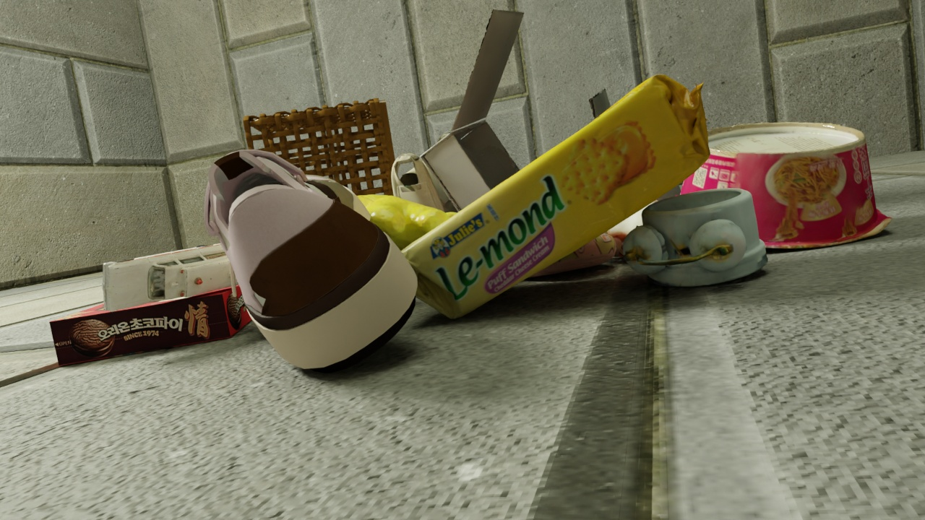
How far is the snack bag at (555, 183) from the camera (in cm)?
48.8
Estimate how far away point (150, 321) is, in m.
0.580
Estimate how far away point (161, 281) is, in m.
0.509
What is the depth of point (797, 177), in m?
0.559
